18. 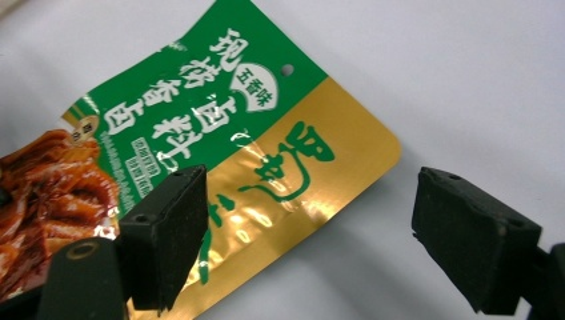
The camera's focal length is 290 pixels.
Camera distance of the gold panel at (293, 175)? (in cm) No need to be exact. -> 15 cm or so.
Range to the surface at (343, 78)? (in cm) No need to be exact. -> Around 17 cm.
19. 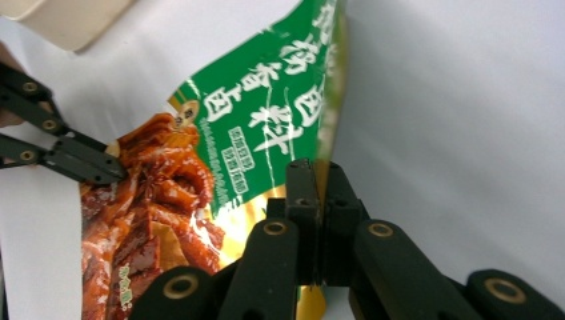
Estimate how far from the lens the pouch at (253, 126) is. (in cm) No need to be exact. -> Approximately 16 cm.
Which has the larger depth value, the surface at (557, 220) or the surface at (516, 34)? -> Looks like the surface at (516, 34).
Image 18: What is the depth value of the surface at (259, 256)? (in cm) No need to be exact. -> Roughly 14 cm.
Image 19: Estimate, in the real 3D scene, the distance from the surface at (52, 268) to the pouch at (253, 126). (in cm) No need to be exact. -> They're about 17 cm apart.
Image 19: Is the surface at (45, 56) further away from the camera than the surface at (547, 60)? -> yes
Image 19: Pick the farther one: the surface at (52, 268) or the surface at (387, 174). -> The surface at (52, 268).
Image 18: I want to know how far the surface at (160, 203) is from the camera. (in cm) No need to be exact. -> Maybe 7 cm.
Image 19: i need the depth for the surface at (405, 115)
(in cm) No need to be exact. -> Its depth is about 13 cm.
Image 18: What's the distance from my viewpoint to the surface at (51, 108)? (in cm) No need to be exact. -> Maybe 21 cm.
